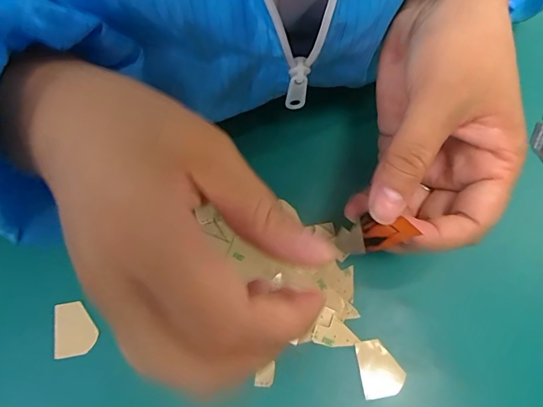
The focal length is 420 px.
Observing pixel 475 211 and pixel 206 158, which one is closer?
pixel 206 158

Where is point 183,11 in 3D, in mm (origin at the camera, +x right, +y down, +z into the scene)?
(-37, -80, 180)

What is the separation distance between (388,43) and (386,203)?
0.301 feet

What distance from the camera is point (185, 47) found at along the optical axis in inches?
8.15

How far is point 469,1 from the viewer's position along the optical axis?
18.6 cm

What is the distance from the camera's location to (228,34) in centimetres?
18.6

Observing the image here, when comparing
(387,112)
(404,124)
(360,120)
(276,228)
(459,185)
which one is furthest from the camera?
(360,120)

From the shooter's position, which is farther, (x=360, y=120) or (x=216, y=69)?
(x=360, y=120)

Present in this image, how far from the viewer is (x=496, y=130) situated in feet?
0.614

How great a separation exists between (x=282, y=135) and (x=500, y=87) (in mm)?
135

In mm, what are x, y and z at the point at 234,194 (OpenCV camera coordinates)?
(-13, -3, 154)

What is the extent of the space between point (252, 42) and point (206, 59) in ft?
0.117

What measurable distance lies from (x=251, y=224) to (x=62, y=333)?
0.156 metres

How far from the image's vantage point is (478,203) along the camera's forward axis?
0.190 meters

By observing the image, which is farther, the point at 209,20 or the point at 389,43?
the point at 389,43

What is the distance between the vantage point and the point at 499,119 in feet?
0.612

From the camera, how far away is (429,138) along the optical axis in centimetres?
17.4

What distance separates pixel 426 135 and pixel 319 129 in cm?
11.6

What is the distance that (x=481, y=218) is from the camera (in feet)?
0.613

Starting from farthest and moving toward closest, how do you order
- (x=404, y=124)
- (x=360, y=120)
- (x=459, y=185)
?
(x=360, y=120) → (x=459, y=185) → (x=404, y=124)

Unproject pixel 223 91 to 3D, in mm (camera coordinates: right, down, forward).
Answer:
(-26, -61, 233)

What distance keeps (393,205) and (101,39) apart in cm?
14.1

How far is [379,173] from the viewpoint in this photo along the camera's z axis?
0.602ft
